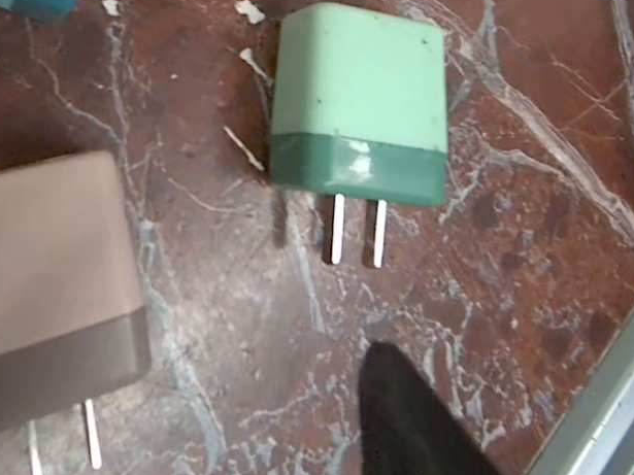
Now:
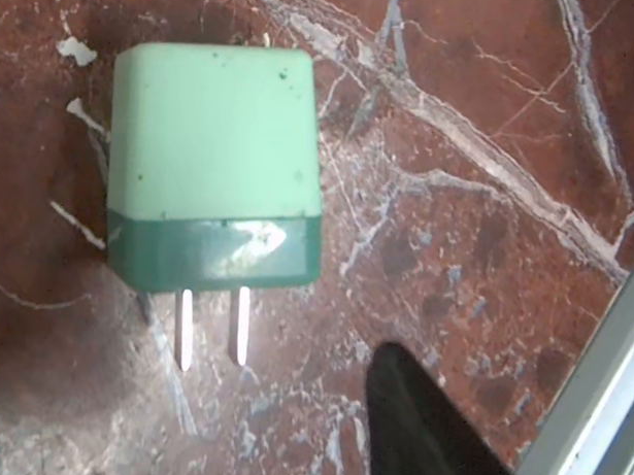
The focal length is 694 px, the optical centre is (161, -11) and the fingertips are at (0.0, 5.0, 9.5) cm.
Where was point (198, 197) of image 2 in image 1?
[360, 123]
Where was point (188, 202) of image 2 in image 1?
[353, 125]
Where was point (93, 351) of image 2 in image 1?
[249, 253]
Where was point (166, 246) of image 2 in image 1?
[336, 156]
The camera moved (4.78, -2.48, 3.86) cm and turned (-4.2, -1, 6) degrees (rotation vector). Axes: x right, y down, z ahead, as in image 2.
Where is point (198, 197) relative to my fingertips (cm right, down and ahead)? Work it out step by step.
Same point in image 1: (360, 123)
Lens distortion: small
With the camera's turn undone = (360, 123) rotated by (4.2, 1, -6) degrees = (381, 50)
Disparity in x = 381 - 198 = 183 px
Pixels from centre = 381 - 161 = 220 px
Depth = (focal length · move right - pixels from centre · move ahead) / disparity = (694 · 4.78 - 220 · 3.86) / 183 = (3317.32 - 849.2) / 183 = 2468.12 / 183 = 13.5 cm
Right of the camera ≈ 0.7 cm
Down from the camera ≈ 3.8 cm
From the fingertips = (right, down, depth) - fingertips = (0.7, 3.8, 13.5) - (0.0, 5.0, 9.5) = (0.7, -1.2, 4.0) cm
Between the fingers? no
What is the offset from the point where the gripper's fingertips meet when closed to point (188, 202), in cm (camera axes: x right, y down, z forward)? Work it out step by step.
Same point in image 1: (353, 125)
Lens distortion: small
With the camera's turn undone = (353, 125) rotated by (4.2, 1, -6) degrees = (374, 52)
Disparity in x = 374 - 188 = 186 px
Pixels from centre = 374 - 161 = 213 px
Depth = (focal length · move right - pixels from centre · move ahead) / disparity = (694 · 4.78 - 213 · 3.86) / 186 = (3317.32 - 822.18) / 186 = 2495.14 / 186 = 13.4 cm
Right of the camera ≈ 0.5 cm
Down from the camera ≈ 3.8 cm
From the fingertips = (right, down, depth) - fingertips = (0.5, 3.8, 13.4) - (0.0, 5.0, 9.5) = (0.5, -1.2, 3.9) cm
Between the fingers? no
